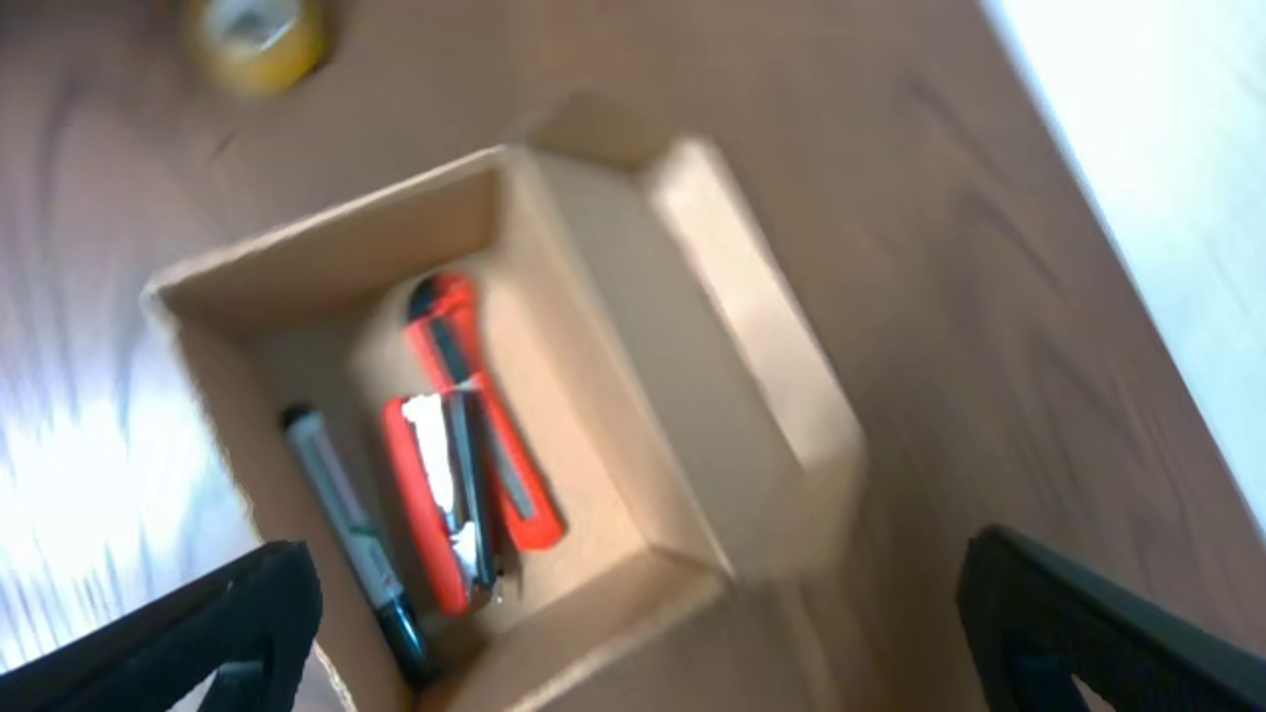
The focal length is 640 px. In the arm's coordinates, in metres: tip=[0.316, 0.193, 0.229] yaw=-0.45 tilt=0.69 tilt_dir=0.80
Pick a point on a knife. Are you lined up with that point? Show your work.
Knife: at (509, 475)
Spot straight below the gripper: (509, 523)
Offset right in the image: about -0.001 m
Offset up in the image: about 0.024 m
Image right, in the arm's axes = (cos(yaw), sin(yaw)) = (cos(-0.45), sin(-0.45)) = (0.900, -0.435)
Image up, in the arm's axes = (-sin(yaw), cos(yaw)) = (0.435, 0.900)
Move = offset right * image right + offset up * image up = -0.001 * (0.900, -0.435) + 0.024 * (0.435, 0.900) = (0.010, 0.022) m
Goal = tip + move = (0.316, 0.193) + (0.010, 0.022) = (0.326, 0.215) m
Length of the move = sqrt(0.010^2 + 0.022^2) = 0.024 m
Lined up (within 0.02 m)? 0.024 >= 0.02, so no
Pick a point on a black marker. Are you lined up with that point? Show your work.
Black marker: at (341, 519)
Spot straight below the gripper: (509, 523)
Offset right in the image: about -0.078 m
Offset up in the image: about 0.002 m
Image right, in the arm's axes = (cos(yaw), sin(yaw)) = (cos(-0.45), sin(-0.45)) = (0.900, -0.435)
Image up, in the arm's axes = (-sin(yaw), cos(yaw)) = (0.435, 0.900)
Move = offset right * image right + offset up * image up = -0.078 * (0.900, -0.435) + 0.002 * (0.435, 0.900) = (-0.069, 0.036) m
Goal = tip + move = (0.316, 0.193) + (-0.069, 0.036) = (0.247, 0.229) m
Length of the move = sqrt((-0.069)^2 + 0.036^2) = 0.078 m
Lined up (within 0.02 m)? 0.078 >= 0.02, so no
